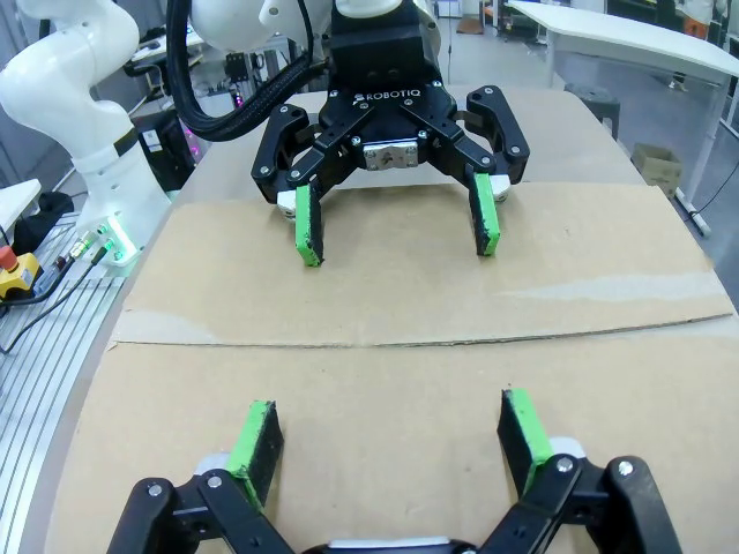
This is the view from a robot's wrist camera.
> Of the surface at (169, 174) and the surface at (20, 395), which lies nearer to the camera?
the surface at (20, 395)
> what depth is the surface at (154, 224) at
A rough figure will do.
609 millimetres
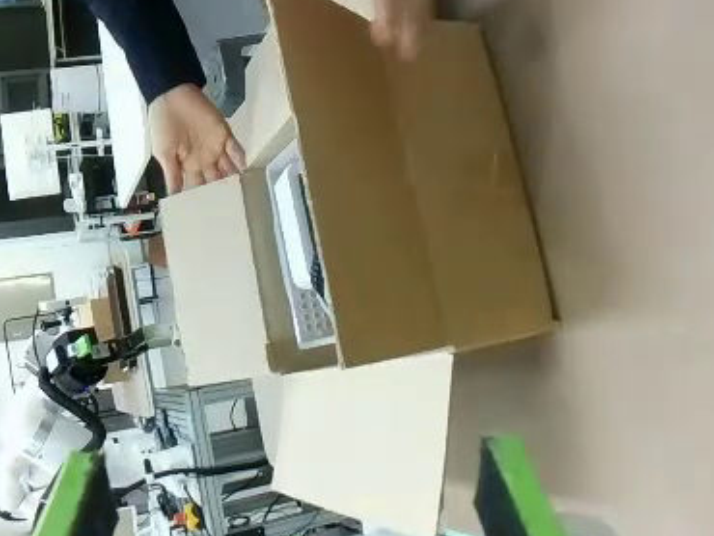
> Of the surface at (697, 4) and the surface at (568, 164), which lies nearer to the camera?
the surface at (697, 4)
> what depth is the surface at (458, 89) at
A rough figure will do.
511 millimetres
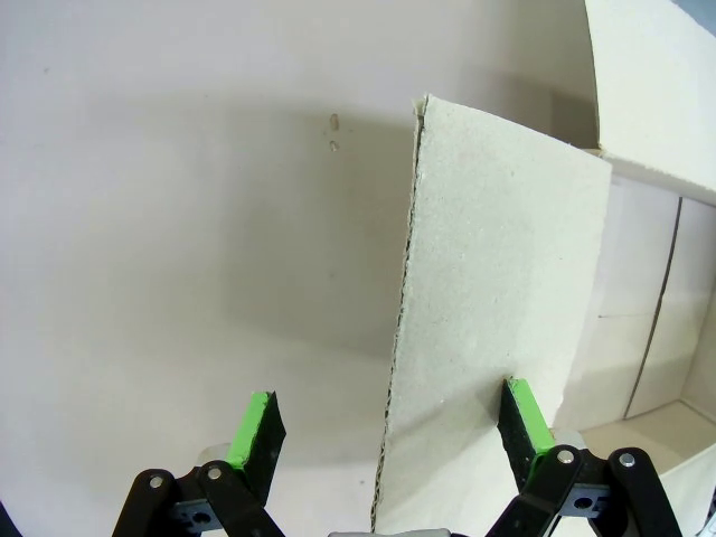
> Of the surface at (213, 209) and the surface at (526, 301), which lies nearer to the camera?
the surface at (526, 301)
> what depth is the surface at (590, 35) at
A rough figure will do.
154 millimetres
